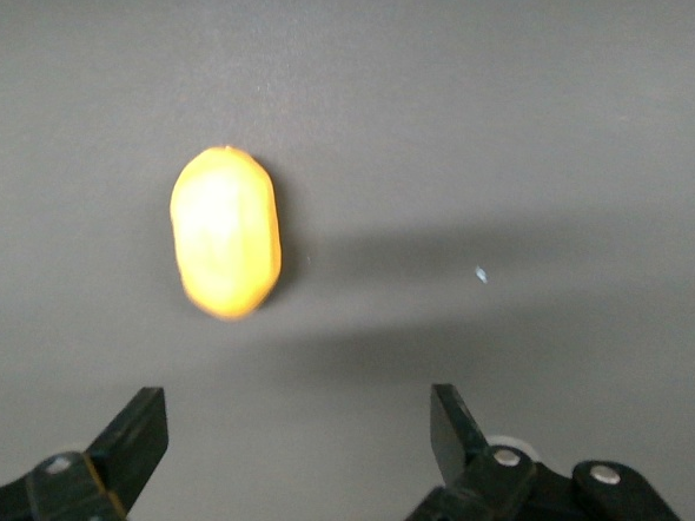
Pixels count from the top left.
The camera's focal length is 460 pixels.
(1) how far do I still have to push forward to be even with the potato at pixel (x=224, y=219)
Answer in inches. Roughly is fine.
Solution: 3
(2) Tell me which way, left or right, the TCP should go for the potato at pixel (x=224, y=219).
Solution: left
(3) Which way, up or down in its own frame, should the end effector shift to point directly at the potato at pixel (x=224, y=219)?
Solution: up
